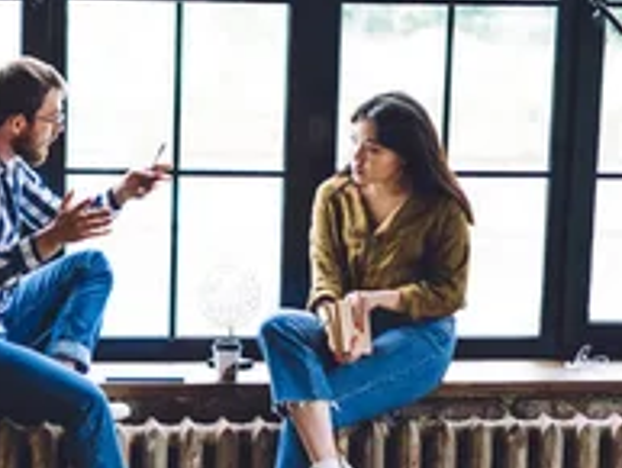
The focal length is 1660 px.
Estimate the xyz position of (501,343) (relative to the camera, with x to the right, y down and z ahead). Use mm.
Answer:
(554, 323, 4992)

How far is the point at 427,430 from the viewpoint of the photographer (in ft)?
15.0

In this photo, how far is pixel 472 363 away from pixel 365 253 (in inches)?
24.8

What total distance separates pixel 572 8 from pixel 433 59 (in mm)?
421

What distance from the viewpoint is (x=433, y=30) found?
4.85 metres

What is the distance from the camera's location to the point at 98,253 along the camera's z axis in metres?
4.48

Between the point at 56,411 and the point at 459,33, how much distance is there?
5.31 ft

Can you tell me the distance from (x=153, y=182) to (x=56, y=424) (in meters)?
0.69

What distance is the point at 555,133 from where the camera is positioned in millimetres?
4946

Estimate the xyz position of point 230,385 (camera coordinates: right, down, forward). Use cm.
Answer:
(-22, 42, 457)

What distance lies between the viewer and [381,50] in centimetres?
483

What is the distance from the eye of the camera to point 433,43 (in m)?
4.85

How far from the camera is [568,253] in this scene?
498cm

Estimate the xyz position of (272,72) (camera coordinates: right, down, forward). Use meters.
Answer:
(-0.11, -0.46, 4.78)

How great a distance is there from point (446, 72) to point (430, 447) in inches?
42.3

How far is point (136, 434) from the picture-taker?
443 cm

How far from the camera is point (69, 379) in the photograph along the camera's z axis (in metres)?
4.19

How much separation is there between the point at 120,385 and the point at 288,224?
704 mm
